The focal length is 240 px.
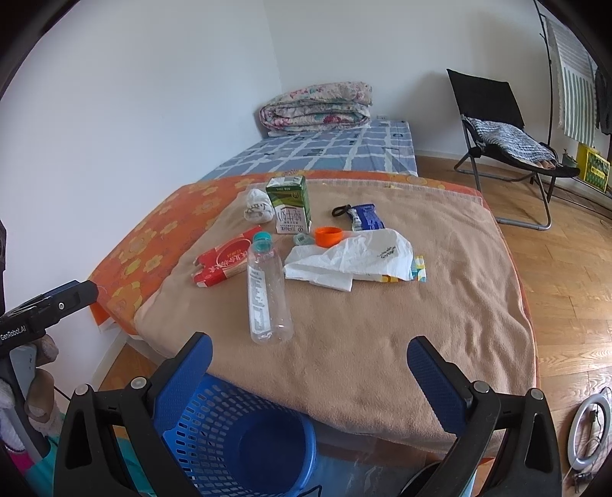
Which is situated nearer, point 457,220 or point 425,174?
point 457,220

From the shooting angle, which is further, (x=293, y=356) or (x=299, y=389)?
(x=293, y=356)

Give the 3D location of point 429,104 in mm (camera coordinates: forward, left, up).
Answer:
(1290, -916, 1219)

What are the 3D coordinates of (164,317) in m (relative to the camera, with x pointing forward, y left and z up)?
(0.360, 0.258, -0.092)

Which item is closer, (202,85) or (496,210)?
(202,85)

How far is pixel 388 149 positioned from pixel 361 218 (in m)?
0.65

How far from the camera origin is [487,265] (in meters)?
0.32

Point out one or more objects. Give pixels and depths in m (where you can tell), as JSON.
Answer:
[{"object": "clear plastic bottle", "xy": [267, 290]}, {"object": "tan blanket", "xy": [382, 344], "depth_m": 0.269}, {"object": "orange cap", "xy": [327, 235], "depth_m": 0.378}, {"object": "green milk carton", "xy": [290, 204], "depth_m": 0.404}, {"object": "torn red carton", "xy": [226, 260], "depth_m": 0.392}, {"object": "blue wrapper", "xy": [365, 215], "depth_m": 0.433}]

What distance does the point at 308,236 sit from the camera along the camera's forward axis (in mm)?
432

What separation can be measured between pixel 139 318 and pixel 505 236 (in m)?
1.38

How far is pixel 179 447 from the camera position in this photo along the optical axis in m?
0.27

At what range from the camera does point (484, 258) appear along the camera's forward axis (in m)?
0.33

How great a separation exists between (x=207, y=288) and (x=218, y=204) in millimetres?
376

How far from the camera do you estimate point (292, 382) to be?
253 millimetres

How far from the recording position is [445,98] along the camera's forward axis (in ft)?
3.93

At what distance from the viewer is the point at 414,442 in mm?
199

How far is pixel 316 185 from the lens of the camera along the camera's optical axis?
587 mm

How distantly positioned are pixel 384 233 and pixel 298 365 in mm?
234
